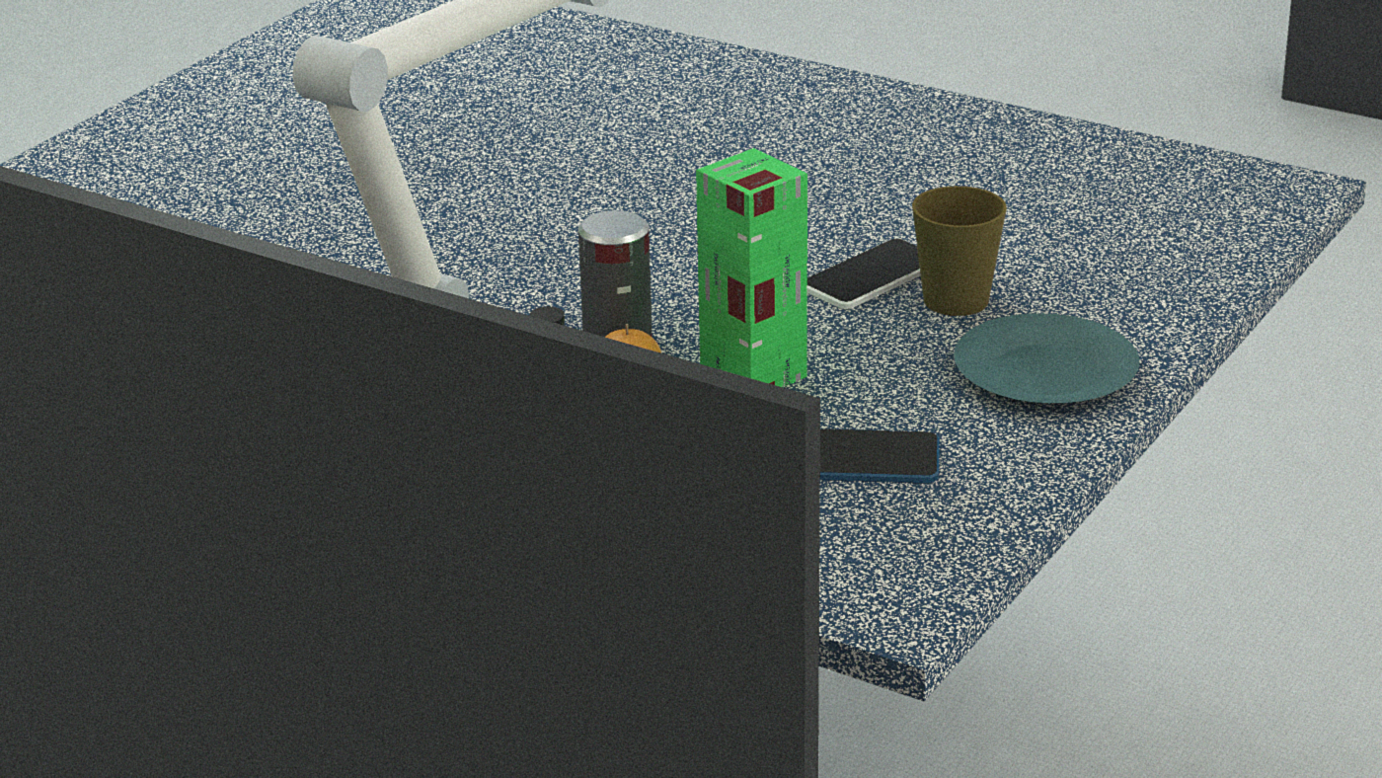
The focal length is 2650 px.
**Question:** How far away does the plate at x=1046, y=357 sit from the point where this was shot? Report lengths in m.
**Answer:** 2.47 m

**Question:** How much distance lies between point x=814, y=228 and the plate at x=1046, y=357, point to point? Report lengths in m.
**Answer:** 0.35 m

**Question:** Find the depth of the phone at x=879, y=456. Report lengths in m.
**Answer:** 2.32 m

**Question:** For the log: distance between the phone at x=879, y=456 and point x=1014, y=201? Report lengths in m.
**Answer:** 0.55 m

